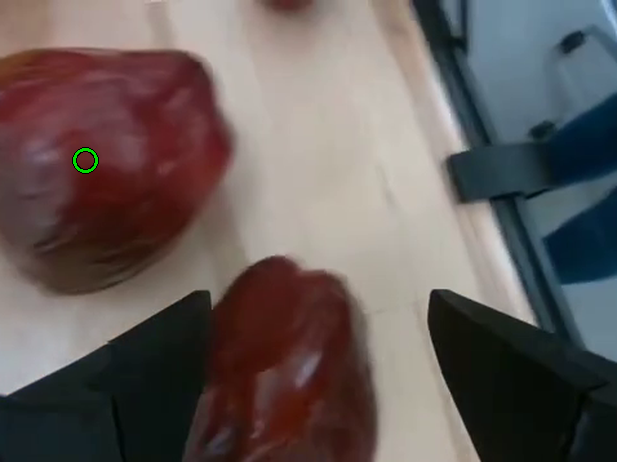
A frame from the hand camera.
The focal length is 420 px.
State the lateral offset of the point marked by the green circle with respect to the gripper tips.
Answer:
left 2.6 inches
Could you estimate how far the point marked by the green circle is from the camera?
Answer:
4.5 inches
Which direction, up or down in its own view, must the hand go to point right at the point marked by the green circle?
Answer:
up
